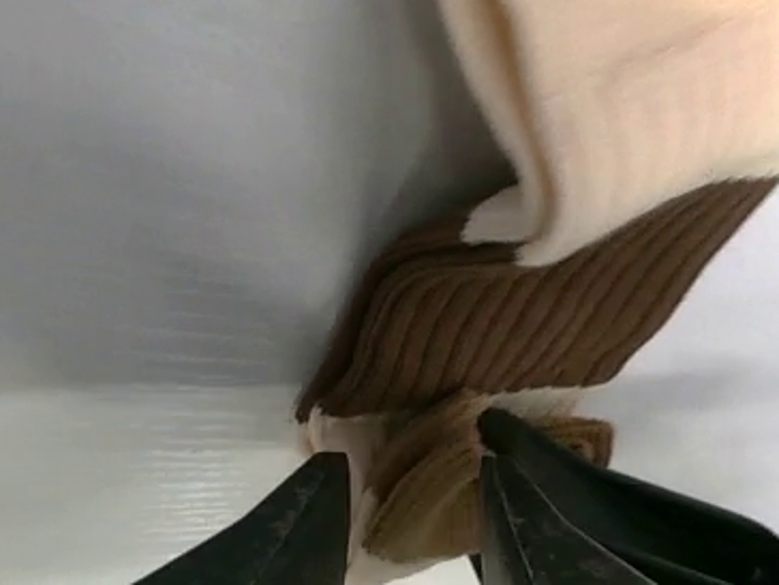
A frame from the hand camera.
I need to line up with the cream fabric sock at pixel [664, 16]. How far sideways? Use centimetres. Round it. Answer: 4 to the right
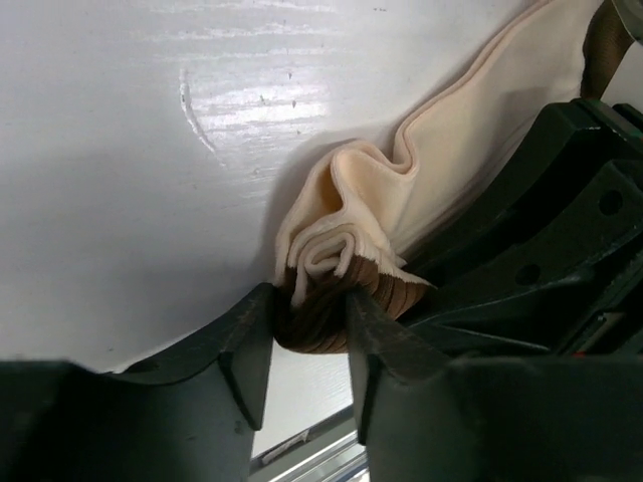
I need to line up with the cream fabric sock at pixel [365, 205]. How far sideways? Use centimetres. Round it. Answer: 2 to the right
